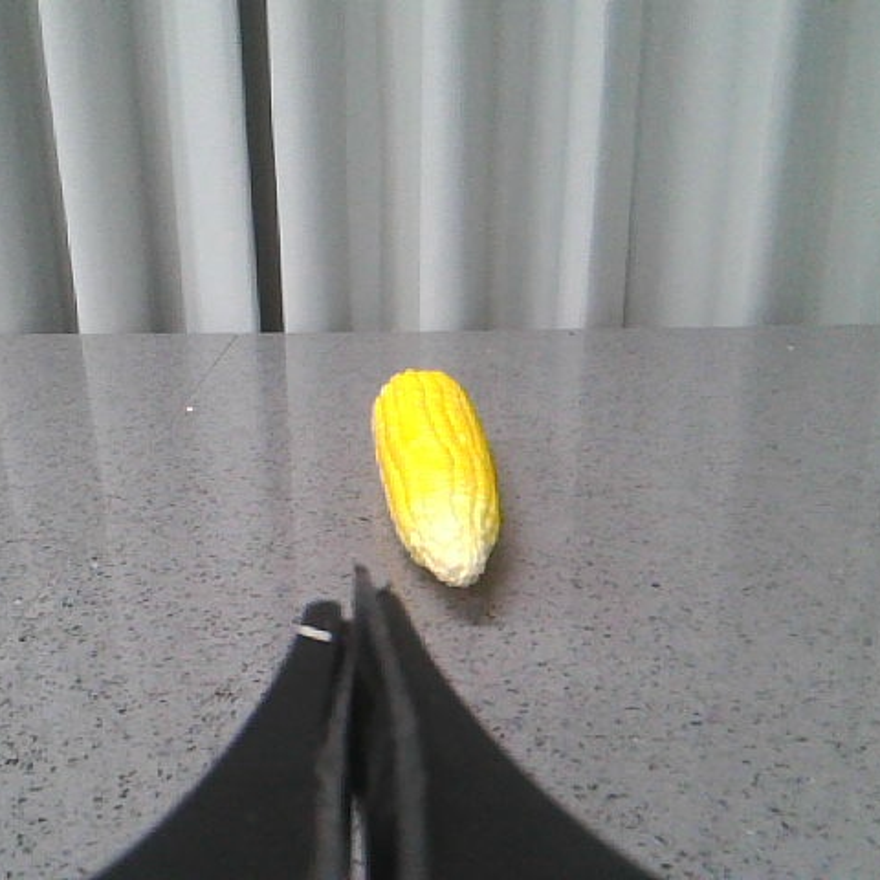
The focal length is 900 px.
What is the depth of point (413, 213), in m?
0.720
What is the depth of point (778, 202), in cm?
69.4
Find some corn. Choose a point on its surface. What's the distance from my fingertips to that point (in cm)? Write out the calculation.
Where the fingertips would meet: pixel (363, 666), depth ~ 11.7 cm
Corn: pixel (437, 470), depth ~ 35.4 cm
Ahead = object depth - fingertip depth = 35.4 - 11.7 = 23.7 cm
Right of the fingertips ~ 3.5 cm
Down from the fingertips ~ -1.2 cm
Total distance = sqrt(ahead**2 + right**2 + down**2) = sqrt(23.7**2 + 3.5**2 + (-1.2)**2) = 24.0 cm
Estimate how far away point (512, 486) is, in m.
0.437
